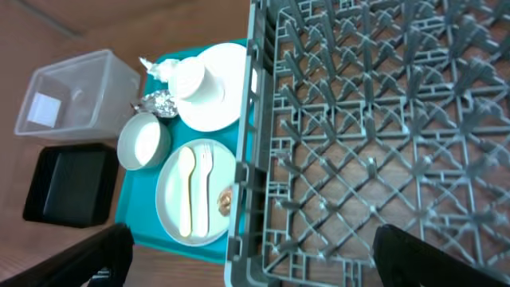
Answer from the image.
Quick one: lateral offset from the jaws to the round pale plate at (224,159)?
A) right by 5.3 centimeters
B) left by 5.3 centimeters
B

Would the gripper still be short of the round pale plate at (224,159) after advancing 60 centimeters in the direction it points?
A) Yes
B) No
B

